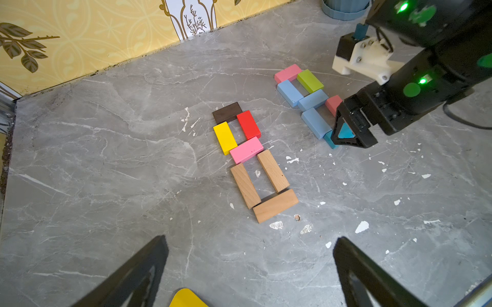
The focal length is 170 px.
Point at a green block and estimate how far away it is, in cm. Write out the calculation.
Position in the image: (306, 78)
Opposite edges: (301, 72), (317, 90)
Apparent size = sqrt((317 - 301)**2 + (90 - 72)**2) = 24 px
True size ~ 5.5 cm
Distance from the camera = focal length * true size / apparent size = 170 * 5.5 / 24 = 39.0 cm
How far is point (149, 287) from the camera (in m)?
0.09
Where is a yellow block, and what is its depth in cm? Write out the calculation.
Position in the image: (223, 130)
Opposite edges: (219, 124), (230, 149)
Apparent size = sqrt((230 - 219)**2 + (149 - 124)**2) = 27 px
True size ~ 5.7 cm
Distance from the camera = focal length * true size / apparent size = 170 * 5.7 / 27 = 35.9 cm
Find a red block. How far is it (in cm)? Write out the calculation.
Position in the image: (246, 120)
Opposite edges: (243, 112), (254, 136)
Apparent size = sqrt((254 - 243)**2 + (136 - 112)**2) = 26 px
True size ~ 5.6 cm
Distance from the camera = focal length * true size / apparent size = 170 * 5.6 / 26 = 36.6 cm
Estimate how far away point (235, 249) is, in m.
0.27
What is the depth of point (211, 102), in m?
0.40
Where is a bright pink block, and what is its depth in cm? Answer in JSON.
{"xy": [330, 101], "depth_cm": 36.1}
